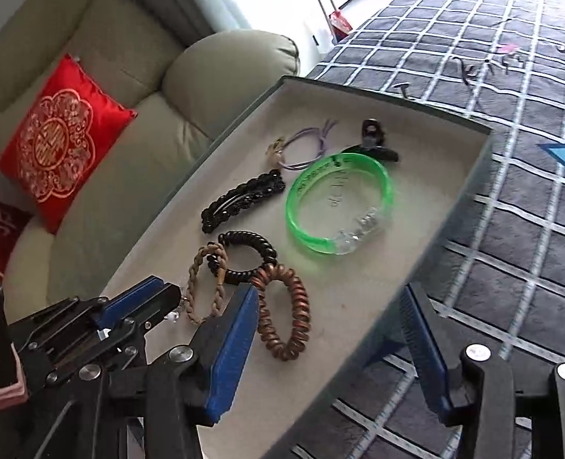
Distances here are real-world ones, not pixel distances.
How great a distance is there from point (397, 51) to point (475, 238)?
9.14 inches

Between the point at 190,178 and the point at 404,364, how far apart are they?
228 millimetres

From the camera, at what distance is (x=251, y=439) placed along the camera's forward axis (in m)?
0.175

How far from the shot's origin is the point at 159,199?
0.539 metres

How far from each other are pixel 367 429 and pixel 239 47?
63.0 cm

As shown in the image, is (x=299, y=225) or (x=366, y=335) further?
(x=299, y=225)

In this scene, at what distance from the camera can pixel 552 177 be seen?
0.536ft

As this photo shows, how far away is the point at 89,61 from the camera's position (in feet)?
2.563

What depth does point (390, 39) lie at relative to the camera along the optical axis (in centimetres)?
31.2

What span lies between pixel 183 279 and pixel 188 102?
1.474ft

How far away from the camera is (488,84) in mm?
223

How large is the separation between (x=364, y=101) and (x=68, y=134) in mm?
822

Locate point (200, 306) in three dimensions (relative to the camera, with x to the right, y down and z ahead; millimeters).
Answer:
(-64, 59, 240)

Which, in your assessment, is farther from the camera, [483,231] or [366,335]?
[483,231]

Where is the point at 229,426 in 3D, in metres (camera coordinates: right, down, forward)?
(-0.039, 0.129, 0.185)

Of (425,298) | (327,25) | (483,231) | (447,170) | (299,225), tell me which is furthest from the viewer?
(327,25)

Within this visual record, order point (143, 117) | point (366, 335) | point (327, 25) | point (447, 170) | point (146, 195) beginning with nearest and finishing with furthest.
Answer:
point (366, 335)
point (447, 170)
point (146, 195)
point (143, 117)
point (327, 25)

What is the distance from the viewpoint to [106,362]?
14.6cm

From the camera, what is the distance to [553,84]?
0.190 m

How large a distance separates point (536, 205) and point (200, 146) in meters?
0.498

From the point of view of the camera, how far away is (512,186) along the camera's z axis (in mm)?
176

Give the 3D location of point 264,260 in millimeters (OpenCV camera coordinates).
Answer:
(-12, 21, 220)

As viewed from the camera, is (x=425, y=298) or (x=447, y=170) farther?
(x=447, y=170)
